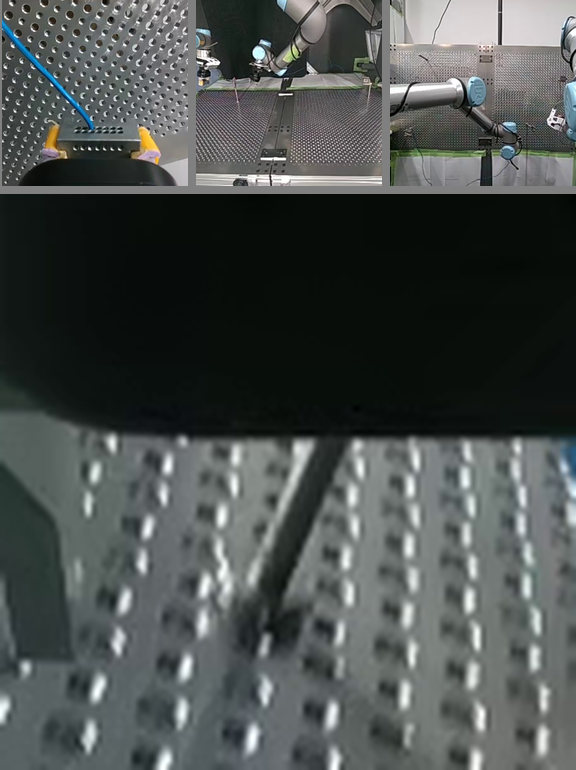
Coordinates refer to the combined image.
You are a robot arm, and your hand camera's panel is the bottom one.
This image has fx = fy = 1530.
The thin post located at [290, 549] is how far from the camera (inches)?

11.4

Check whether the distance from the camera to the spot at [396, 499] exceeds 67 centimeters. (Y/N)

N

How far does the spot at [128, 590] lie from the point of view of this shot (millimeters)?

291

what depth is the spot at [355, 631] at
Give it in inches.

12.0

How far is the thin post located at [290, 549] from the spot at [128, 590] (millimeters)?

32

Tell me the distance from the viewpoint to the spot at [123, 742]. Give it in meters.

0.252

